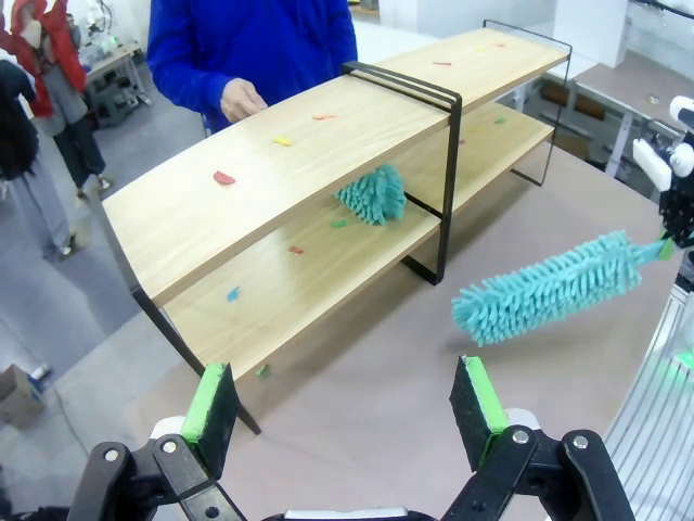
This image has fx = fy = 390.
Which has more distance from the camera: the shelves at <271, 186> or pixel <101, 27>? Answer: pixel <101, 27>
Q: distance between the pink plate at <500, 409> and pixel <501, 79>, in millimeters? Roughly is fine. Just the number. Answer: Not in view.
